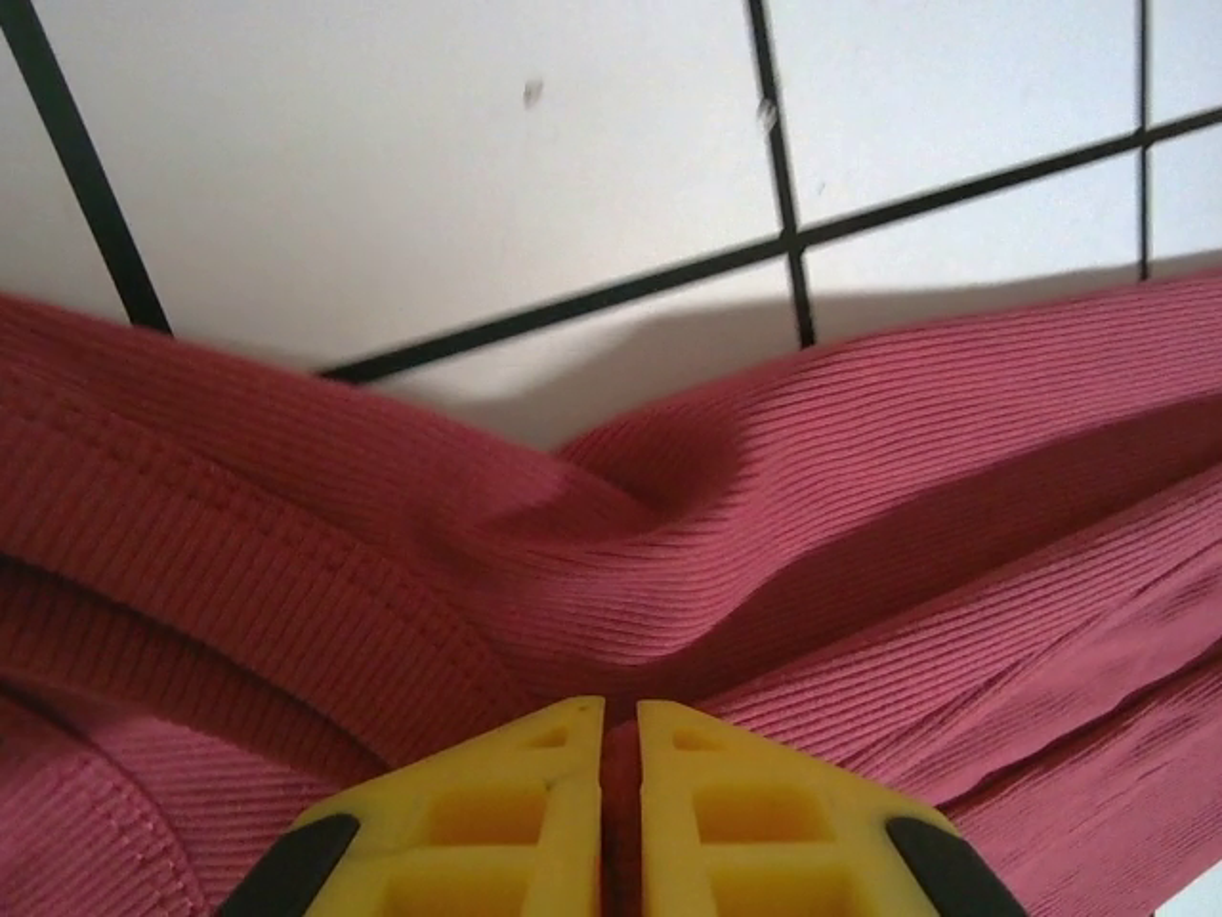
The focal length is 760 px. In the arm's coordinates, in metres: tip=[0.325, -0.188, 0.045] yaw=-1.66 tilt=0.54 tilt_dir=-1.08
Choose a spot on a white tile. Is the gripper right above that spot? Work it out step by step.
White tile: at (340, 176)
Going straight down, the gripper lands at: (562, 678)
Error right in the picture ≈ -0.024 m
Error up in the picture ≈ 0.071 m
Picture right, in the arm's axes = (cos(yaw), sin(yaw)) = (cos(-1.66), sin(-1.66)) = (-0.089, -0.996)
Picture up, in the arm's axes = (-sin(yaw), cos(yaw)) = (0.996, -0.089)
Move = error right · picture right + error up · picture up = -0.024 · (-0.089, -0.996) + 0.071 · (0.996, -0.089) = (0.073, 0.018) m
Target = tip + move = (0.325, -0.188) + (0.073, 0.018) = (0.398, -0.170) m
Length of the move = √(0.073² + 0.018²) = 0.075 m
Lined up (within 0.02 m)? 0.075 ≥ 0.02, so no
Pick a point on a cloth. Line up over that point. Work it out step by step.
Cloth: at (923, 553)
Going straight down, the gripper lands at: (562, 678)
Error right in the picture ≈ 0.077 m
Error up in the picture ≈ 0.008 m
Picture right, in the arm's axes = (cos(yaw), sin(yaw)) = (cos(-1.66), sin(-1.66)) = (-0.089, -0.996)
Picture up, in the arm's axes = (-sin(yaw), cos(yaw)) = (0.996, -0.089)
Move = error right · picture right + error up · picture up = 0.077 · (-0.089, -0.996) + 0.008 · (0.996, -0.089) = (0.001, -0.077) m
Target = tip + move = (0.325, -0.188) + (0.001, -0.077) = (0.326, -0.265) m
Length of the move = √(0.001² + (-0.077)²) = 0.077 m
Lined up already (within 0.02 m)? 0.077 ≥ 0.02, so no
